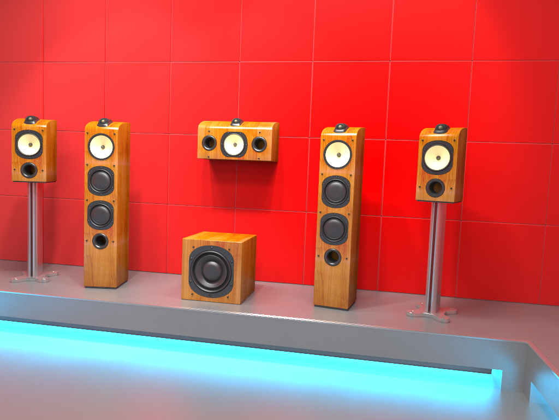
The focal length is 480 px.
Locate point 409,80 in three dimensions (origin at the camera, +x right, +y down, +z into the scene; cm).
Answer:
(83, -83, 309)

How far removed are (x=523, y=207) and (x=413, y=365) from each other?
1.23m

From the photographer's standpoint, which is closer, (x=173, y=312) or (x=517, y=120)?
(x=173, y=312)

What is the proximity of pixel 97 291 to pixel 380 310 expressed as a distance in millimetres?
1695

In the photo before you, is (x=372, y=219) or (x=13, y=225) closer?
(x=372, y=219)

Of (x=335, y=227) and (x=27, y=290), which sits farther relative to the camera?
(x=27, y=290)

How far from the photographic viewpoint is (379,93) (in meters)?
3.13

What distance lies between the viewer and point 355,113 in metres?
3.17

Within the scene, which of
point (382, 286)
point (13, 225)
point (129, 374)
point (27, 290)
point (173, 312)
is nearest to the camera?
point (129, 374)

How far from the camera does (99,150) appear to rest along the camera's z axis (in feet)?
9.70

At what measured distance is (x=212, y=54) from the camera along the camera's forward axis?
131 inches

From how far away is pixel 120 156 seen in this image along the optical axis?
299cm

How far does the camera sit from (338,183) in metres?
2.70

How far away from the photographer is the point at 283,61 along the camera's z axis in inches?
128

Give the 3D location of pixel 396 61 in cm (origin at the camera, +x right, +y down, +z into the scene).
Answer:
(75, -95, 310)

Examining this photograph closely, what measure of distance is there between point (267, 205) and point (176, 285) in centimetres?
80

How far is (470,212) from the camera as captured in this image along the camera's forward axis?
3.08 m

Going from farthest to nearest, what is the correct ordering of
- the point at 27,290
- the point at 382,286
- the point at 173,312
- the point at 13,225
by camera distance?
the point at 13,225, the point at 382,286, the point at 27,290, the point at 173,312

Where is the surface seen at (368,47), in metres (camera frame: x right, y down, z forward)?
(0.58, -1.05, 3.12)

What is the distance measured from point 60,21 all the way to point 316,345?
9.57 ft

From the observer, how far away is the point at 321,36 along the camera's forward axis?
10.4 ft

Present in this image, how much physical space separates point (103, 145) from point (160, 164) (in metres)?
0.55

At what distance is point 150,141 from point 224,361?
1680 mm
